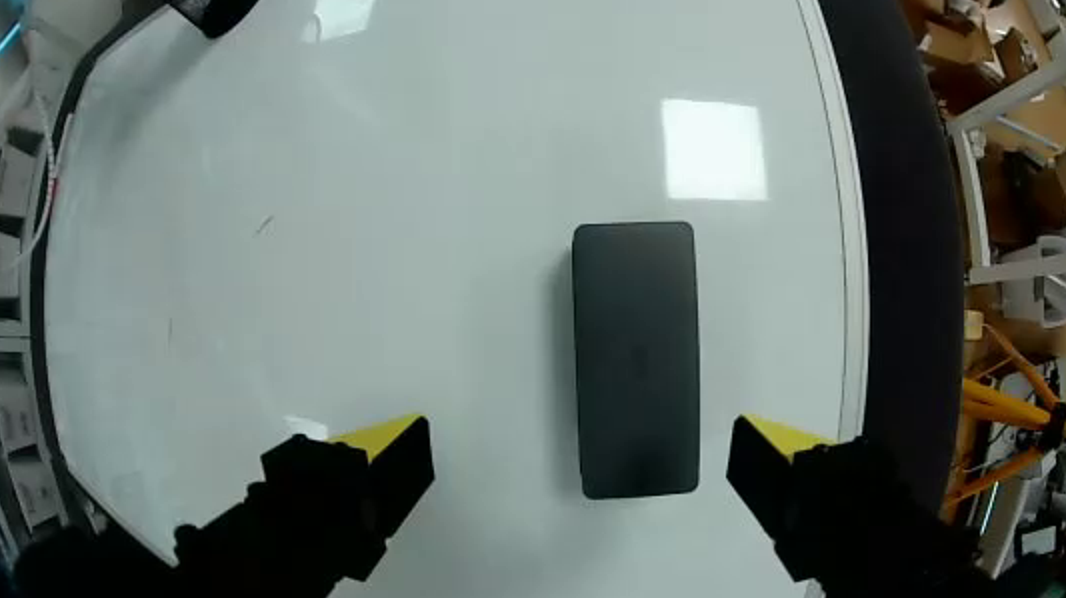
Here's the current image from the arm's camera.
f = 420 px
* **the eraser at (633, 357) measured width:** 4.7 centimetres
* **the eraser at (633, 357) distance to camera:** 15.3 centimetres
